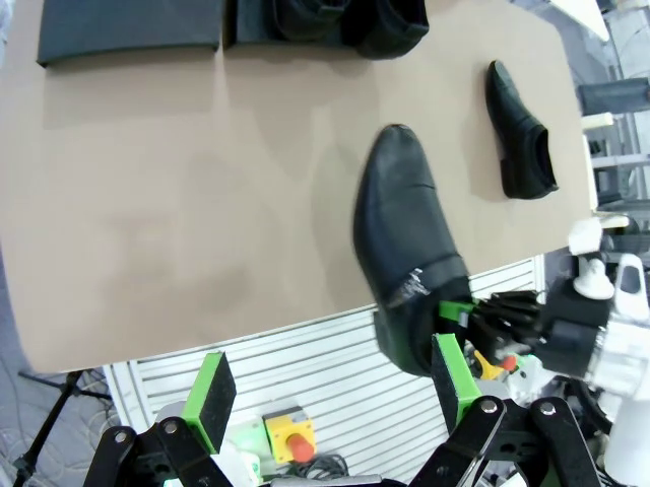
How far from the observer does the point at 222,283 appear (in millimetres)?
431

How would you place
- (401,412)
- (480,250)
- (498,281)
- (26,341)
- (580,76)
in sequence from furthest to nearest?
(580,76), (498,281), (401,412), (480,250), (26,341)

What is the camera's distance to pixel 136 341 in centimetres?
38.8

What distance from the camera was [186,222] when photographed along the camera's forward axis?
1.343ft

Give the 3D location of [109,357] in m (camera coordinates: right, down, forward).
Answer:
(-0.264, 0.129, 0.373)

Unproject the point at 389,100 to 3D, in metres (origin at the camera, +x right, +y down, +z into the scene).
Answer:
(0.089, -0.224, 0.519)

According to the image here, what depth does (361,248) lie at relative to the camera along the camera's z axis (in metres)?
0.368

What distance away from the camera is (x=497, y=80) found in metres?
0.584

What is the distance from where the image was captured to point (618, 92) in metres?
1.847

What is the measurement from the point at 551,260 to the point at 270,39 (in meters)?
2.336

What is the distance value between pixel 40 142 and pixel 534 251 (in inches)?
33.83

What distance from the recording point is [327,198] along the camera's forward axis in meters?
0.484

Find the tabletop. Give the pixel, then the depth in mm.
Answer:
(203, 203), 417 mm

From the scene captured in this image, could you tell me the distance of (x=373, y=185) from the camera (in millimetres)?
355

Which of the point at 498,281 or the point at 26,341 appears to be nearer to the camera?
the point at 26,341

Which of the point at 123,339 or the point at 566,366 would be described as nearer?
the point at 566,366

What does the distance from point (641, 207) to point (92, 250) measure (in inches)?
107.56

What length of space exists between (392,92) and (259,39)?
23.3 centimetres
